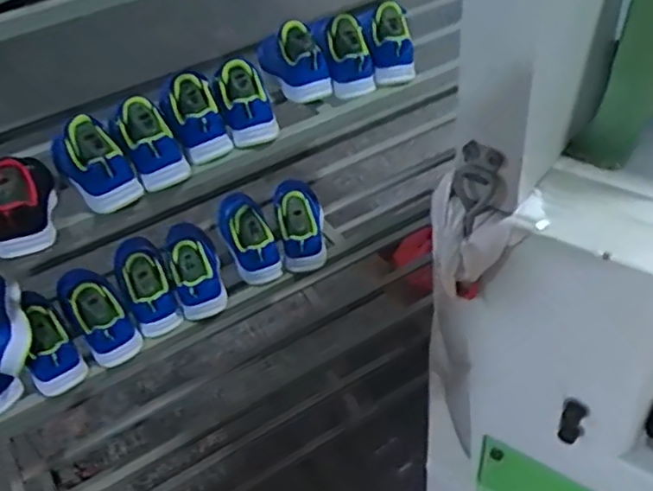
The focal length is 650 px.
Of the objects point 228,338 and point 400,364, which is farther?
point 228,338

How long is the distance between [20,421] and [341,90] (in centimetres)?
75.4

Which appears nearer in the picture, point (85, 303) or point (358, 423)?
point (85, 303)

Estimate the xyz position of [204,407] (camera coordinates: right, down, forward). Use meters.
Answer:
(-0.273, 0.362, 1.452)

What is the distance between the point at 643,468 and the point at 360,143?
81.6cm

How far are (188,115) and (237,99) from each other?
0.061 metres

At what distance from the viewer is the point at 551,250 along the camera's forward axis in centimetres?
36.7

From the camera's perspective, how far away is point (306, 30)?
2.814 ft

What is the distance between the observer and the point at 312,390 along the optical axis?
4.425ft

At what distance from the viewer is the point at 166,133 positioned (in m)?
0.736

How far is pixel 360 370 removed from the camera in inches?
54.23

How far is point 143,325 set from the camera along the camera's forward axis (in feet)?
2.926

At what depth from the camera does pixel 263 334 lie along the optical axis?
5.460 feet

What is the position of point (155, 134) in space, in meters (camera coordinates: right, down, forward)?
(-0.191, -0.123, 0.723)

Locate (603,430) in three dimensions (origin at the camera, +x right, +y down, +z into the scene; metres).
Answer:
(0.183, 0.123, 0.430)

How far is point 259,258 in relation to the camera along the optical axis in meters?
0.945

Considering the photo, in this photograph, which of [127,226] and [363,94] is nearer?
[363,94]

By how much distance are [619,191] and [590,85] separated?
7.3cm

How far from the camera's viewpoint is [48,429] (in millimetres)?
1492

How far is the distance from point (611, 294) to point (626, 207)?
50 millimetres

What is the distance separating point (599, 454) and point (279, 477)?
97.3 centimetres

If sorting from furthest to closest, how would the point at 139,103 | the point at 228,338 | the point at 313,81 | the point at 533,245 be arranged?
the point at 228,338
the point at 313,81
the point at 139,103
the point at 533,245

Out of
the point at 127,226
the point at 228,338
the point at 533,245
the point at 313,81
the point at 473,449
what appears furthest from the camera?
the point at 228,338
